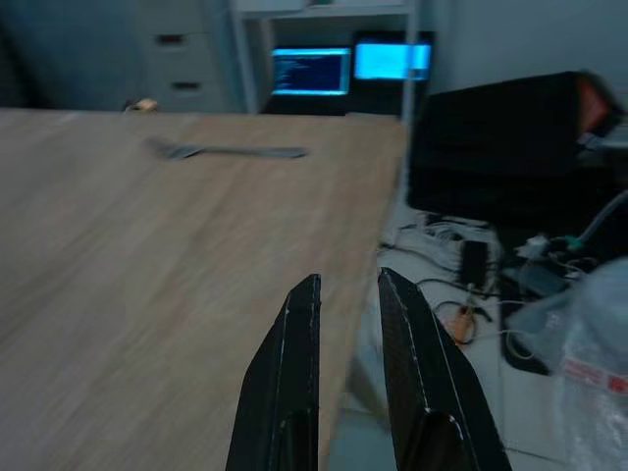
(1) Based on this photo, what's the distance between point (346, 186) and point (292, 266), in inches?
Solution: Roughly 3.9 in in a straight line.
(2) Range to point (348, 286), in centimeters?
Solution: Around 26.5 cm.
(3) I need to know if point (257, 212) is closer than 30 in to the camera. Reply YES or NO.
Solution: YES.
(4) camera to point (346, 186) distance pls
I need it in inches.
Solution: Roughly 13.6 in from the viewpoint.
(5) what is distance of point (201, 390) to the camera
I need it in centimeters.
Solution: About 22.3 cm.
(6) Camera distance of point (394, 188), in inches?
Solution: Depth: 13.3 in.
